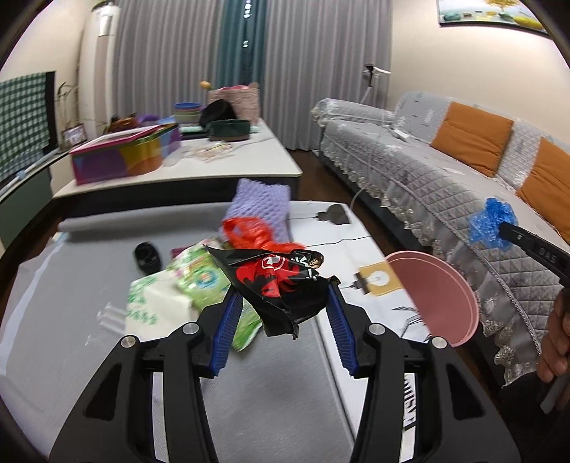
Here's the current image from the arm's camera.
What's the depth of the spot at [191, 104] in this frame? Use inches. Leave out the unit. 29.3
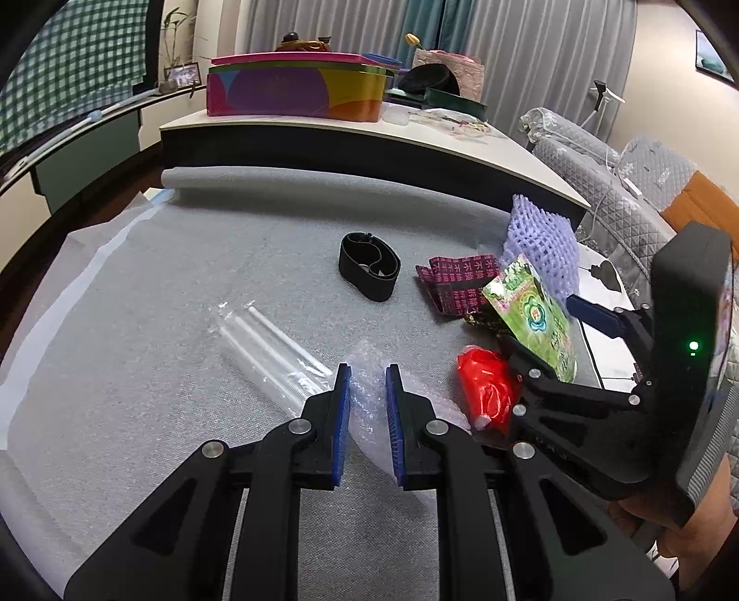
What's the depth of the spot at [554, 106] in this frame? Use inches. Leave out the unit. 55.8
